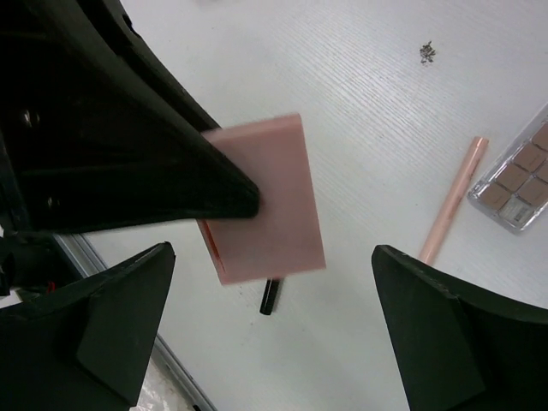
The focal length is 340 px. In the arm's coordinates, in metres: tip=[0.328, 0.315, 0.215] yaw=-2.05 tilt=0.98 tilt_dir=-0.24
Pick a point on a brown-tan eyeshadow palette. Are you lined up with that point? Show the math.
Brown-tan eyeshadow palette: at (510, 193)
Going straight down, the gripper lands at: (271, 251)
Error right in the image ~ 0.143 m
Error up in the image ~ 0.039 m
Image right, in the arm's axes = (cos(yaw), sin(yaw)) = (cos(-2.05), sin(-2.05)) = (-0.461, -0.887)
Image up, in the arm's axes = (-sin(yaw), cos(yaw)) = (0.887, -0.461)
Move = error right * image right + error up * image up = 0.143 * (-0.461, -0.887) + 0.039 * (0.887, -0.461) = (-0.031, -0.145) m
New position = tip + move = (0.328, 0.315) + (-0.031, -0.145) = (0.297, 0.170) m
Distance to move = sqrt((-0.031)**2 + (-0.145)**2) = 0.148 m
Lined up (within 0.02 m)? 0.148 >= 0.02, so no
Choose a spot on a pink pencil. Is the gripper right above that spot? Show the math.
Pink pencil: at (440, 227)
Going straight down, the gripper lands at: (271, 251)
Error right in the image ~ 0.088 m
Error up in the image ~ 0.011 m
Image right, in the arm's axes = (cos(yaw), sin(yaw)) = (cos(-2.05), sin(-2.05)) = (-0.461, -0.887)
Image up, in the arm's axes = (-sin(yaw), cos(yaw)) = (0.887, -0.461)
Move = error right * image right + error up * image up = 0.088 * (-0.461, -0.887) + 0.011 * (0.887, -0.461) = (-0.031, -0.083) m
New position = tip + move = (0.328, 0.315) + (-0.031, -0.083) = (0.297, 0.232) m
Distance to move = sqrt((-0.031)**2 + (-0.083)**2) = 0.089 m
Lined up (within 0.02 m)? 0.089 >= 0.02, so no
